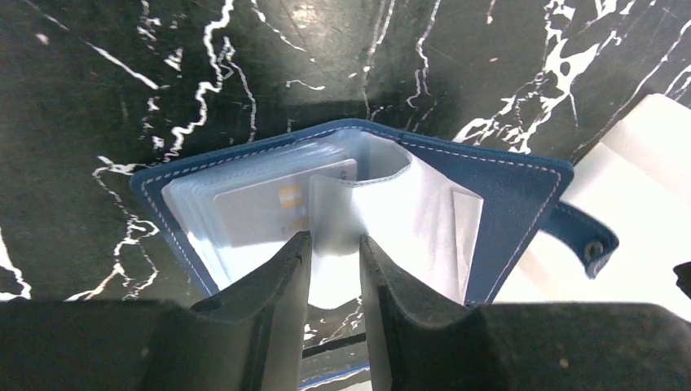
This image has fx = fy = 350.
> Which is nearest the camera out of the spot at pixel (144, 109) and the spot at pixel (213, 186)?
spot at pixel (144, 109)
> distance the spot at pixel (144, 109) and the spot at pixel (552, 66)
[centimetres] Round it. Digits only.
16
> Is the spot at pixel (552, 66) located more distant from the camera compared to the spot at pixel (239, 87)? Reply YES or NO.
YES
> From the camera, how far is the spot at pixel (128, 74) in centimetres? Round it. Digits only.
10
